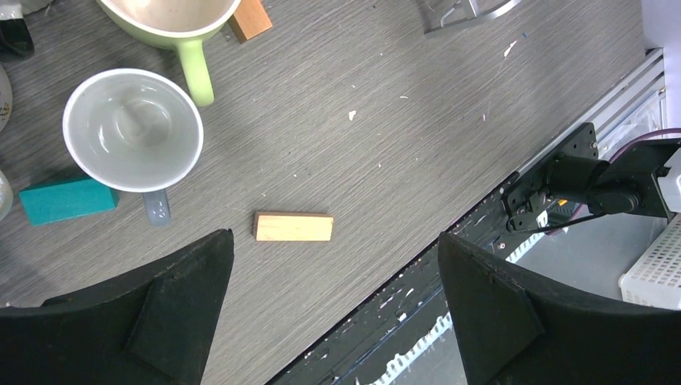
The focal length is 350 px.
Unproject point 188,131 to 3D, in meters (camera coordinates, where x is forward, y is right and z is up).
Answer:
(0.218, -0.096, 0.040)

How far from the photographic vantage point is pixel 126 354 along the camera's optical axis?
0.075 metres

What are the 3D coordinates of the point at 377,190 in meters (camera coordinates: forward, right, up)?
(0.378, 0.040, 0.005)

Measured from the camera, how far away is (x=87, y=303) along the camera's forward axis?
0.070 m

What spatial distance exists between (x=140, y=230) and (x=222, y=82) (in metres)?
0.139

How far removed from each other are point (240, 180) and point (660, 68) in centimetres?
71.7

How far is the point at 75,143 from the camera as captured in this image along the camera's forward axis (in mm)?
180

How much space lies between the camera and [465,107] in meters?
0.410

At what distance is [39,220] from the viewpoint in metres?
0.230

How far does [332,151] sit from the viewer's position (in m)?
0.345

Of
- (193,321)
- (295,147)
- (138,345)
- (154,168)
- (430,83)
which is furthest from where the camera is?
(430,83)

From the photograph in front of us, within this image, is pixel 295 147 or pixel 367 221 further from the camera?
pixel 367 221

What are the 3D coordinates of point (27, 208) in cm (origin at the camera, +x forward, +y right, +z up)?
(22.6, -20.6, -0.9)

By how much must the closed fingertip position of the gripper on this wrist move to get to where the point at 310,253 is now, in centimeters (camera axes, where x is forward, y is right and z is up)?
(20.8, -2.8, -4.3)

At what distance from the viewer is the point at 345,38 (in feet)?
1.068

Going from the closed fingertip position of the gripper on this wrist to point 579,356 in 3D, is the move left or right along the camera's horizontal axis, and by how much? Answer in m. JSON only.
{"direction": "right", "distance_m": 0.045}

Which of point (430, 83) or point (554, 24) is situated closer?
point (430, 83)

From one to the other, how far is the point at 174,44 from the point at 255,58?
110mm

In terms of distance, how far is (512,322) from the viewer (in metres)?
0.085

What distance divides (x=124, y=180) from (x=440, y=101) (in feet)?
1.051

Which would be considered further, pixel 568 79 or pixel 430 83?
pixel 568 79

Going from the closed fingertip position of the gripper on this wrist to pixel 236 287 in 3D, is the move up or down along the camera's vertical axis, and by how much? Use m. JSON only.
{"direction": "down", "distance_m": 0.071}

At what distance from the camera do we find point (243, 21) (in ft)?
0.857

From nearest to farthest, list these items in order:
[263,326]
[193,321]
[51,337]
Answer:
[51,337] → [193,321] → [263,326]

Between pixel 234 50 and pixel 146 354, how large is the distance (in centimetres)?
26.0

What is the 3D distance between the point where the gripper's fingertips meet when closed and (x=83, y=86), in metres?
0.151

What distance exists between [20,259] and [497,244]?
51.0 cm
